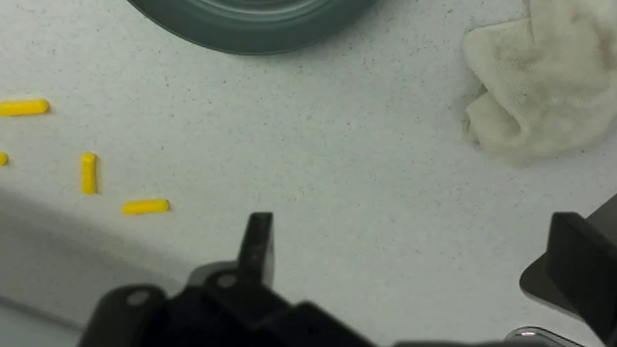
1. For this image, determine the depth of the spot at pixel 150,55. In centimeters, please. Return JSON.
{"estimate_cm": 46.8}
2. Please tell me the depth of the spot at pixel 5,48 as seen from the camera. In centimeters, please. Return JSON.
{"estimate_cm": 47.8}
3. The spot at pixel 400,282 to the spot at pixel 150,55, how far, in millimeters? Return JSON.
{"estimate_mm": 386}
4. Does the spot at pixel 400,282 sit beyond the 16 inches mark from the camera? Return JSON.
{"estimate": true}
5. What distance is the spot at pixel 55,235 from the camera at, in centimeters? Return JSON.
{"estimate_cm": 63.0}
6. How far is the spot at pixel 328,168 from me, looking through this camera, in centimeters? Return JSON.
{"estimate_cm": 52.7}
